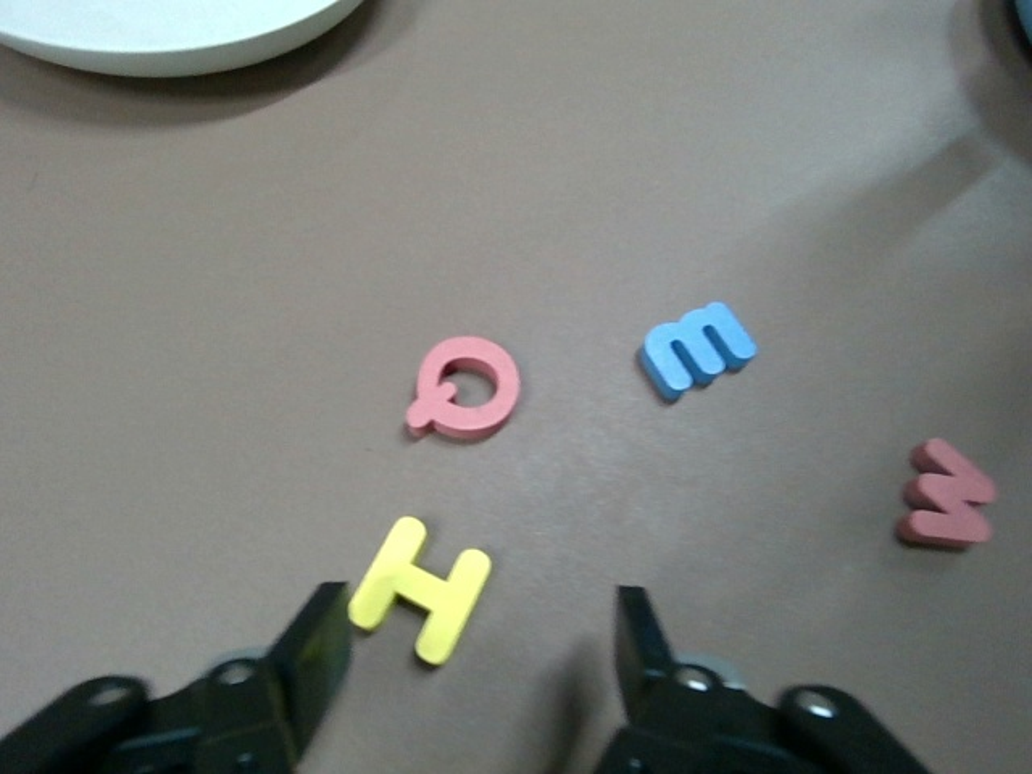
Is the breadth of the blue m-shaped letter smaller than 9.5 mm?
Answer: No
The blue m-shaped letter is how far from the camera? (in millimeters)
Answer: About 210 mm
